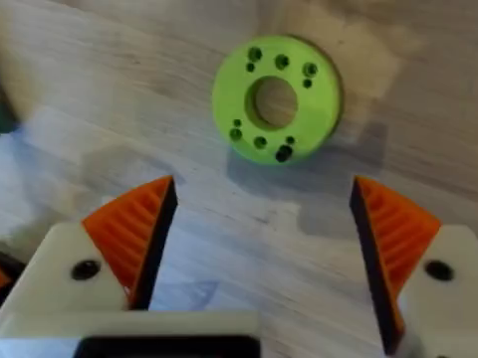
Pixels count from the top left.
How much is the width of the bright green disc at pixel (275, 56)? Give it in cm. 8.8
Where along the depth axis is the bright green disc at pixel (275, 56), counting from the camera? Give it in cm. 23.5
